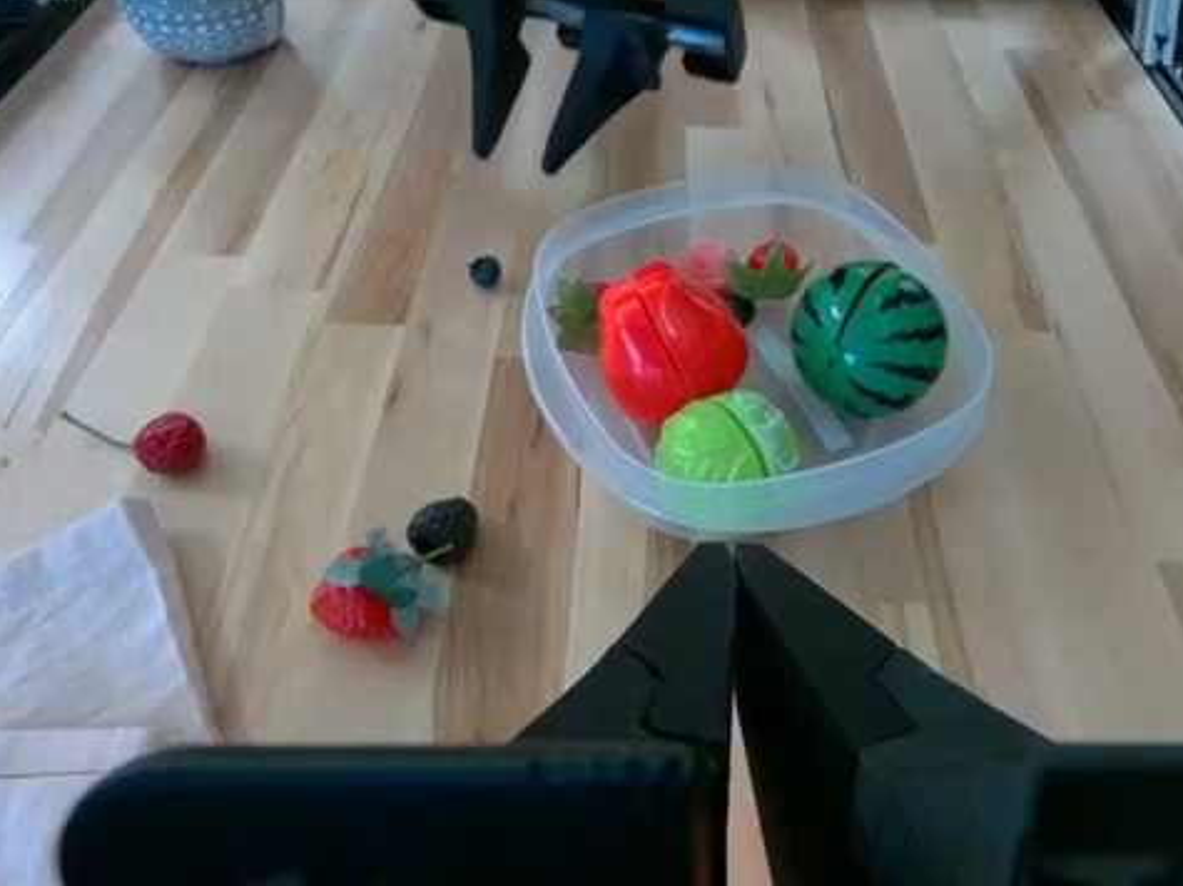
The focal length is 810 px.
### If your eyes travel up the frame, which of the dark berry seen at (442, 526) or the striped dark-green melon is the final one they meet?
The striped dark-green melon.

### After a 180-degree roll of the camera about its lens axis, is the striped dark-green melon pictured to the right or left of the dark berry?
Left.

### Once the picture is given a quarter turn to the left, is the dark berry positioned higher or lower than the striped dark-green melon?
Lower.

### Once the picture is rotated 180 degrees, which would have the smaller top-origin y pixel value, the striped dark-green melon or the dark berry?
The dark berry.

